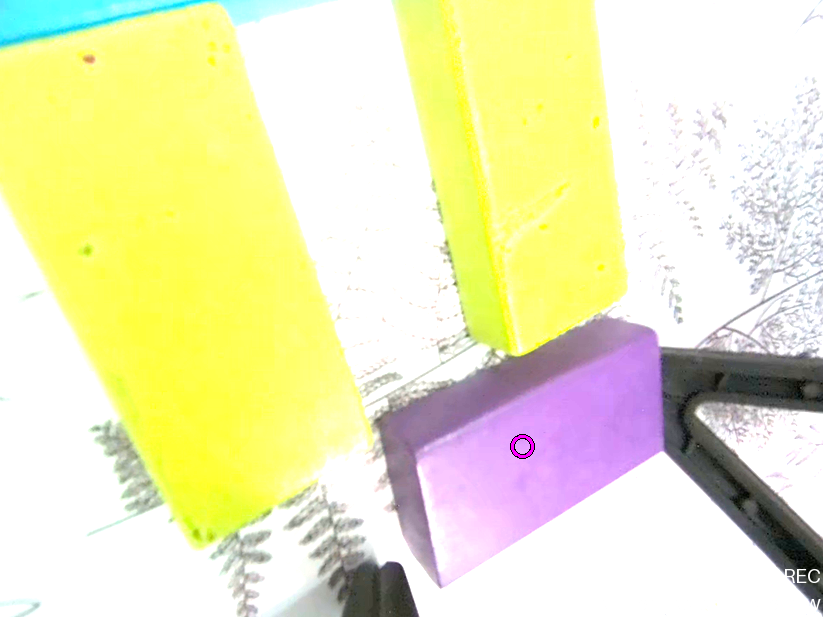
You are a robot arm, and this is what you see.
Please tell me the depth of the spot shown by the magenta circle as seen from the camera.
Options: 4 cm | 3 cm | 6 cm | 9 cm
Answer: 9 cm
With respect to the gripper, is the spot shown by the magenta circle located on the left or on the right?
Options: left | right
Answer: right
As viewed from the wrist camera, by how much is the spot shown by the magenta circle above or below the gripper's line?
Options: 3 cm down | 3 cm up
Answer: 3 cm up
